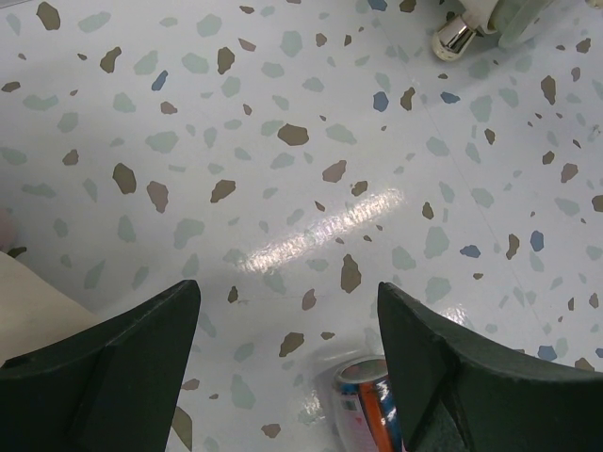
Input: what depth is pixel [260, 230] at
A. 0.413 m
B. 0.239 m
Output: B
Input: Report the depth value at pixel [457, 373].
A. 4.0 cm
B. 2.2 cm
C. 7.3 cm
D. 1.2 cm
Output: C
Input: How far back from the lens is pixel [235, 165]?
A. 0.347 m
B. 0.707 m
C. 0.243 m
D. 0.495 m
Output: C
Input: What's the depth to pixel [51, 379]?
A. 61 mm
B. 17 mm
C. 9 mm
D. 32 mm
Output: A
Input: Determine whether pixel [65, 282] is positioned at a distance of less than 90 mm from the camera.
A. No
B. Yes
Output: A
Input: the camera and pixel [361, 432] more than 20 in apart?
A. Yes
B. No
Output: B
